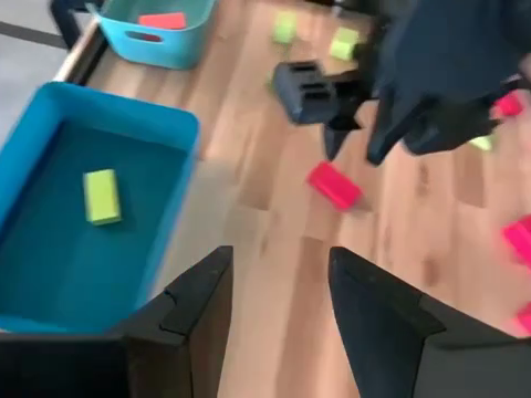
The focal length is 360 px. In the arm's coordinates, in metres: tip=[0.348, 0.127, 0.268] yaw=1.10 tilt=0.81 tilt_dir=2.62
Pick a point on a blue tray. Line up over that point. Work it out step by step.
Blue tray: at (32, 271)
Going straight down, the gripper lands at: (250, 343)
Offset right in the picture ~ -0.229 m
Offset up in the picture ~ 0.067 m
Picture right, in the arm's axes = (cos(yaw), sin(yaw)) = (cos(1.10), sin(1.10)) = (0.454, 0.891)
Picture up, in the arm's axes = (-sin(yaw), cos(yaw)) = (-0.891, 0.454)
Move = offset right * picture right + offset up * picture up = -0.229 * (0.454, 0.891) + 0.067 * (-0.891, 0.454) = (-0.164, -0.174) m
New position = tip + move = (0.348, 0.127) + (-0.164, -0.174) = (0.184, -0.047) m
Distance to move = sqrt((-0.164)**2 + (-0.174)**2) = 0.239 m
Lined up to begin with (within 0.02 m)? 0.239 >= 0.02, so no
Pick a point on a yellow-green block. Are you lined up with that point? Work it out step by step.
Yellow-green block: at (101, 181)
Going straight down, the gripper lands at: (250, 343)
Offset right in the picture ~ -0.171 m
Offset up in the picture ~ 0.166 m
Picture right, in the arm's axes = (cos(yaw), sin(yaw)) = (cos(1.10), sin(1.10)) = (0.454, 0.891)
Picture up, in the arm's axes = (-sin(yaw), cos(yaw)) = (-0.891, 0.454)
Move = offset right * picture right + offset up * picture up = -0.171 * (0.454, 0.891) + 0.166 * (-0.891, 0.454) = (-0.226, -0.077) m
New position = tip + move = (0.348, 0.127) + (-0.226, -0.077) = (0.122, 0.050) m
Distance to move = sqrt((-0.226)**2 + (-0.077)**2) = 0.239 m
Lined up (within 0.02 m)? 0.239 >= 0.02, so no
